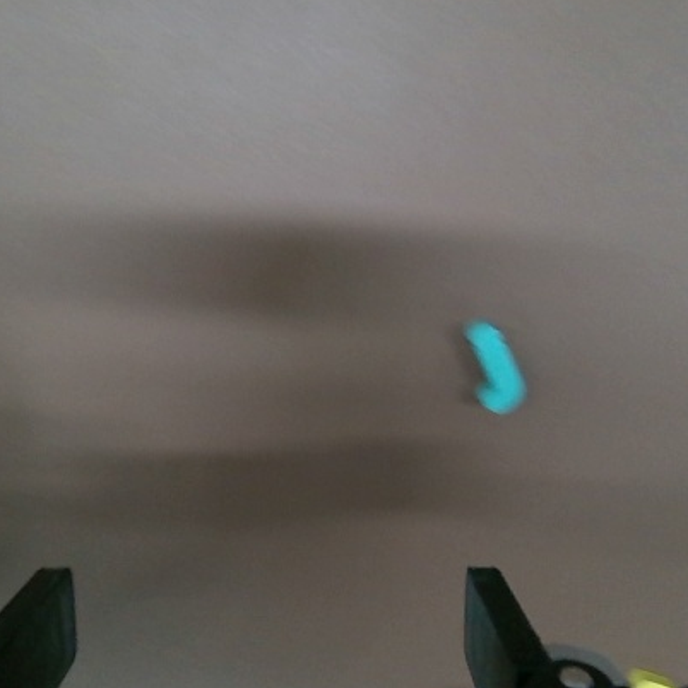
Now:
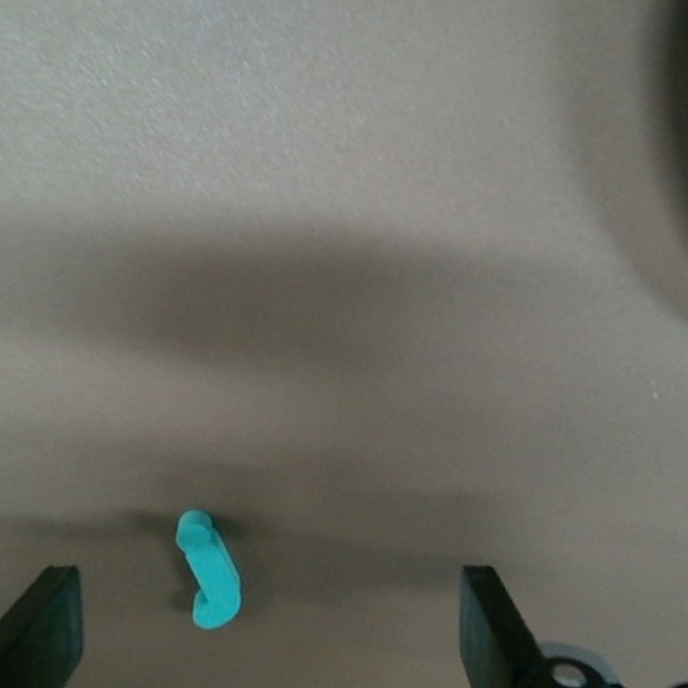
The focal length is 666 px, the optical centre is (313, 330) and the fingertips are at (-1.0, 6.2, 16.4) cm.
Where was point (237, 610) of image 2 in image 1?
[516, 392]
